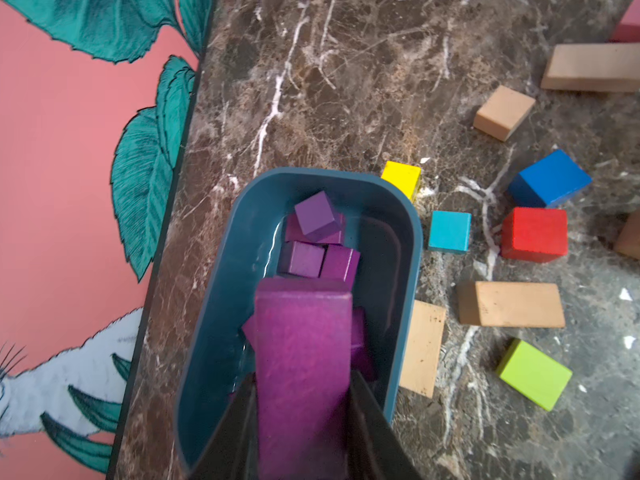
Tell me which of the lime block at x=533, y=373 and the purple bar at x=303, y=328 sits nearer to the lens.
purple bar
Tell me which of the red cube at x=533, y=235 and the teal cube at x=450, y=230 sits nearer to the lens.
red cube
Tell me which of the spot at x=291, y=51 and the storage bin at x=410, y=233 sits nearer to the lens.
storage bin at x=410, y=233
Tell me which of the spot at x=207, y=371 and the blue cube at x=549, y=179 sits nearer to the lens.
blue cube at x=549, y=179
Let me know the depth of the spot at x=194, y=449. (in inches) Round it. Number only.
8
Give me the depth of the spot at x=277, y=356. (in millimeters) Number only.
84
